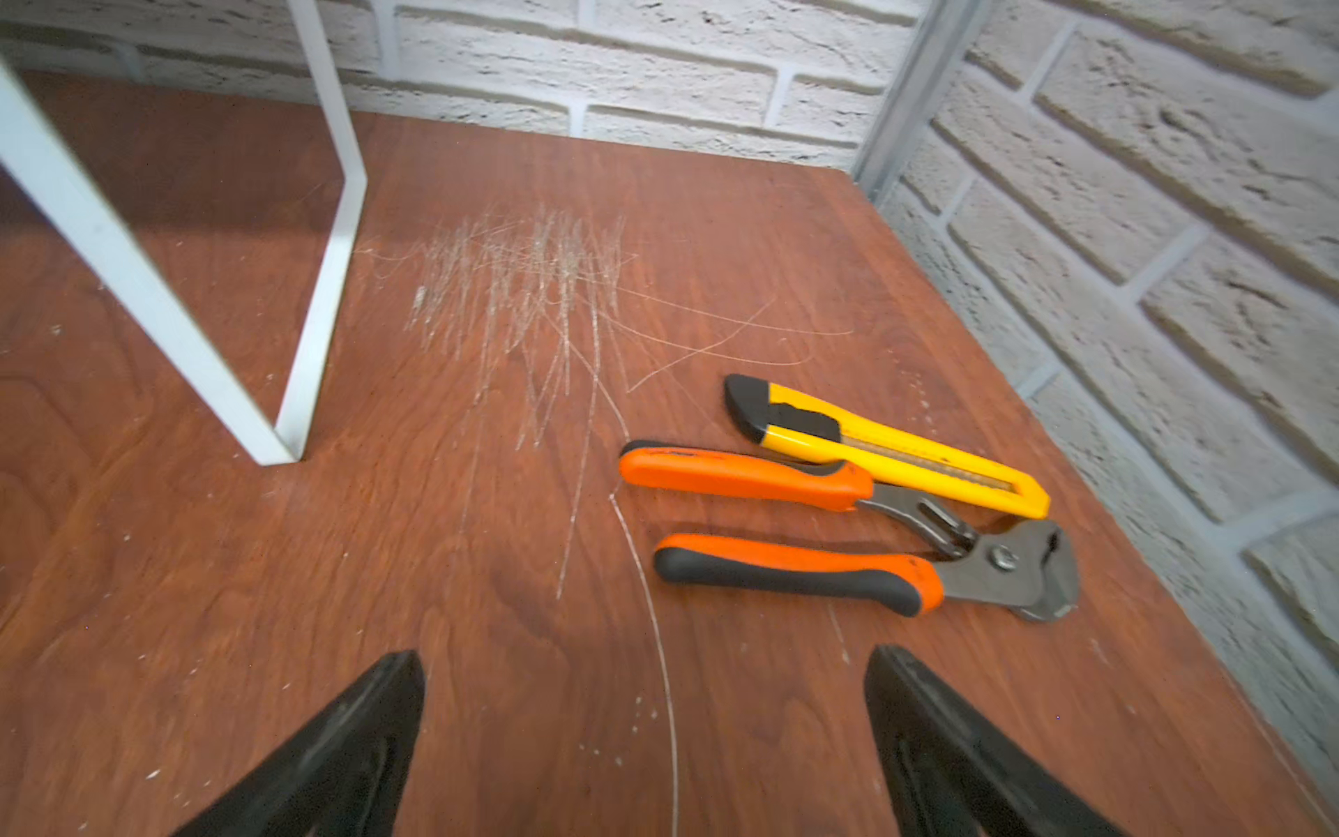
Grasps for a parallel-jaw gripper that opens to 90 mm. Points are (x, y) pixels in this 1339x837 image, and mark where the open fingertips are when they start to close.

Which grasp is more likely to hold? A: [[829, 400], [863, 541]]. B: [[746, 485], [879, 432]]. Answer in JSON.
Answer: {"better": "A", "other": "too_narrow"}

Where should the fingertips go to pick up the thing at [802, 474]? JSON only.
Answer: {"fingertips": [[815, 391], [855, 549]]}

